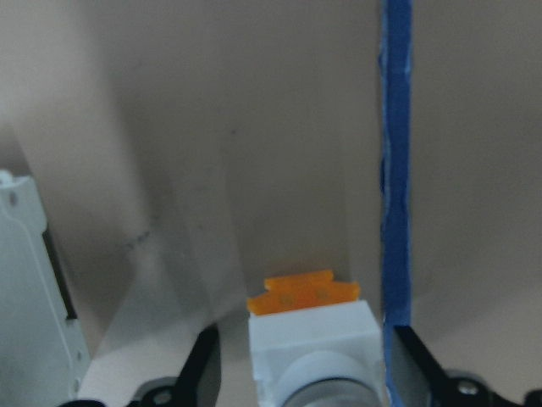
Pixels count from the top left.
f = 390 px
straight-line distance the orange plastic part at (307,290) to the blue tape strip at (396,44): 8 centimeters
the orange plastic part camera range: 13 centimeters
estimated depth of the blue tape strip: 11 centimeters
